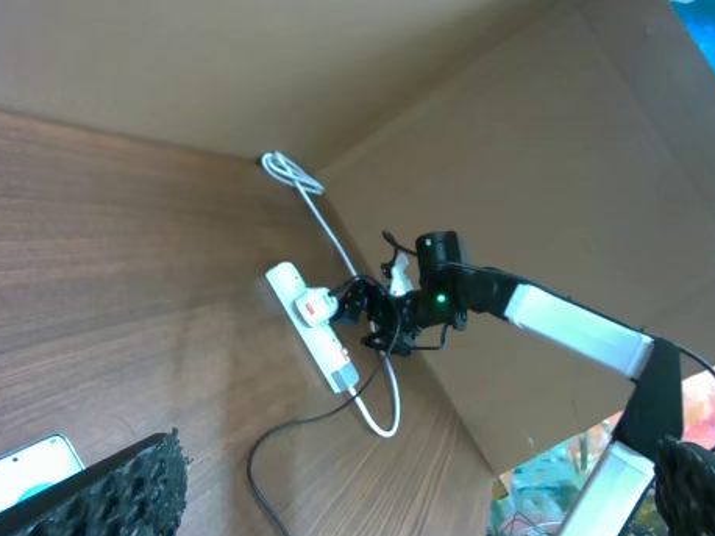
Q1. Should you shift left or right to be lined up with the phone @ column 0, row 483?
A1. Left, as far as I can tell.

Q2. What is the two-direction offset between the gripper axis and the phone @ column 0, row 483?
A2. The gripper should go 26.3cm to the left and 17.3cm down.

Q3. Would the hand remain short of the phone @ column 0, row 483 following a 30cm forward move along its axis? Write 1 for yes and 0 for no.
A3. 0

